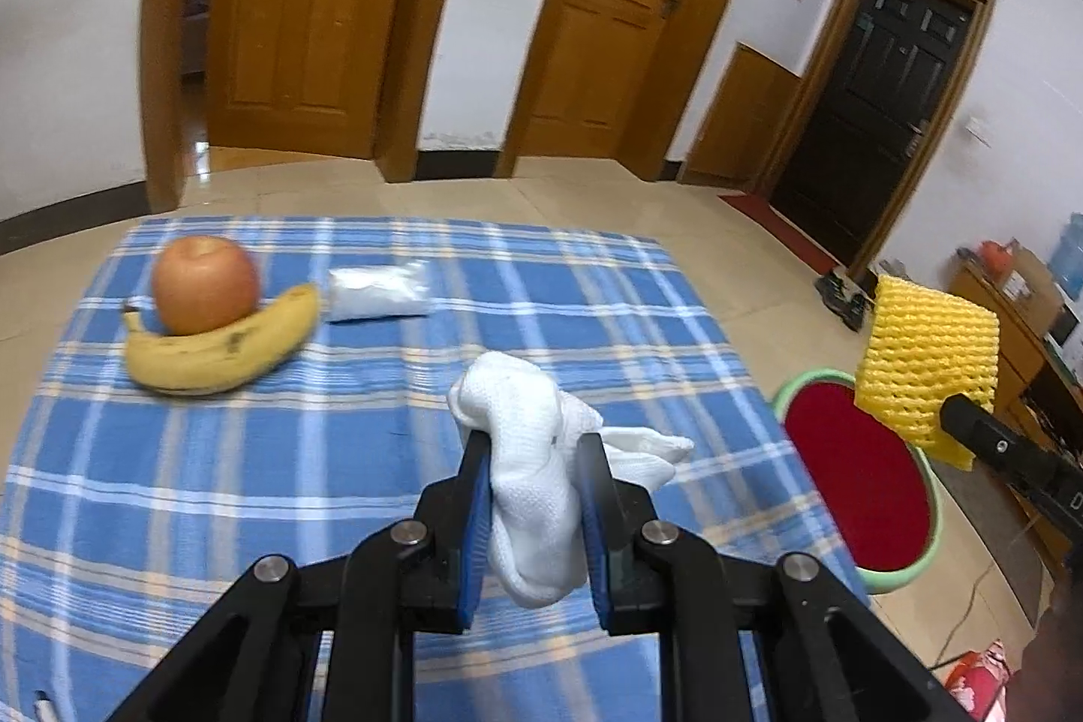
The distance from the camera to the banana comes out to 205 millimetres.
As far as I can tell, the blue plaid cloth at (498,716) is 145 millimetres from the camera.
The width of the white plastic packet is 34 millimetres.
